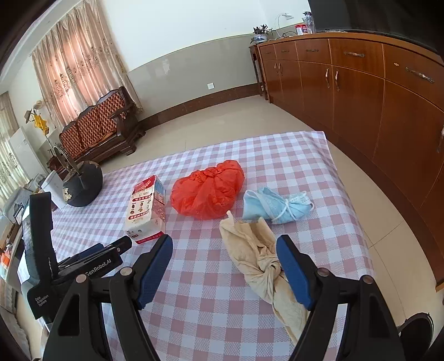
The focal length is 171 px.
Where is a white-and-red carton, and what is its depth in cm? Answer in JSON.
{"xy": [146, 209], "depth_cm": 21.8}
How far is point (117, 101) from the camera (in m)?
1.795
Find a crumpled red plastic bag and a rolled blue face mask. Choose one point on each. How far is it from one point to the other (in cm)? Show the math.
Crumpled red plastic bag: pixel (206, 188), depth ≈ 19.0 cm
Rolled blue face mask: pixel (277, 205), depth ≈ 16.7 cm
Offset in the image plane ≈ 7.6 cm
Depth offset = 19.0 - 16.7 = 2.3 cm
Total distance = √(offset in the image plane² + depth offset²) = √(7.6² + 2.3²) = 7.9 cm
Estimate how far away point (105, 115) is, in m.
1.855
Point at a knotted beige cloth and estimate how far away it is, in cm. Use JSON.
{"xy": [257, 258], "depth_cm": 13.9}
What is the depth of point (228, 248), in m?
0.152
